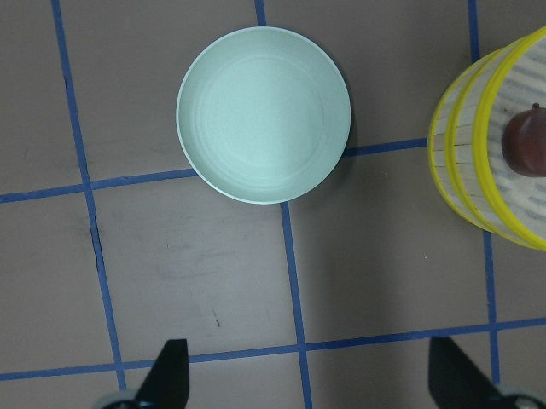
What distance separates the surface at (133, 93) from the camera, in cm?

about 47.6 centimetres

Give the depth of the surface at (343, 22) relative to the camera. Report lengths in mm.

about 459 millimetres

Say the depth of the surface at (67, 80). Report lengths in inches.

about 18.8 inches

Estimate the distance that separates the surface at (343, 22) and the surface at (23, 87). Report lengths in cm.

about 39.2 centimetres

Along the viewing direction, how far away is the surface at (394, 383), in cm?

about 50.7 centimetres

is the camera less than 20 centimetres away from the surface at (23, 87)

no

